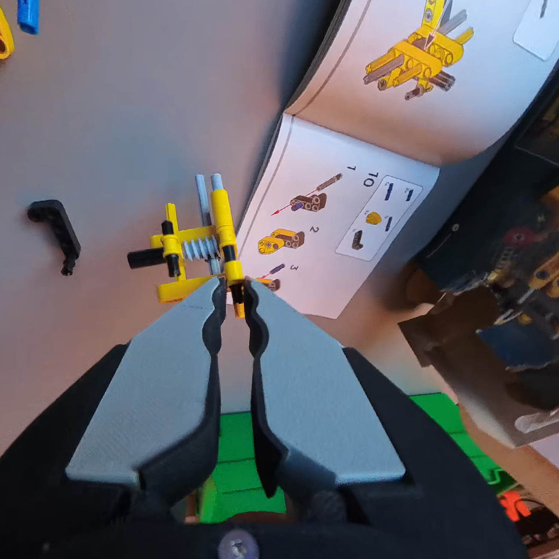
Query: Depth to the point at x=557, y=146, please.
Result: 7.7 inches
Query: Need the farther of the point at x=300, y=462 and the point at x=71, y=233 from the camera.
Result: the point at x=71, y=233
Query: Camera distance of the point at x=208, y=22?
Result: 5.7 inches
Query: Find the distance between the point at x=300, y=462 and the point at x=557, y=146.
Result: 8.2 inches
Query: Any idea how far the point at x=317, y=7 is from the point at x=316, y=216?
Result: 3.7 inches
